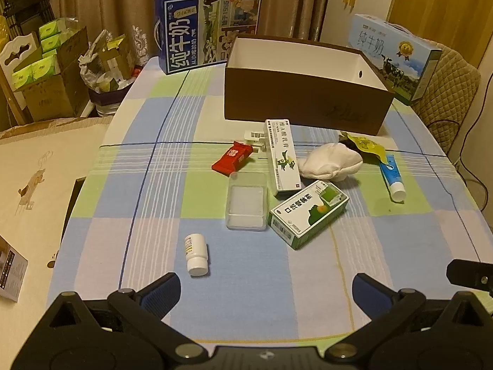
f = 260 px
Q1. If a gripper is opened to exactly fit the brown cardboard box @ [311, 84] and then used on the small white bottle @ [195, 244], would the opening be too narrow or too wide?
A1. too wide

Q2. Would the claim that the small white bottle @ [195, 244] is larger than the brown cardboard box @ [311, 84] be incorrect for the real objects?
A2. yes

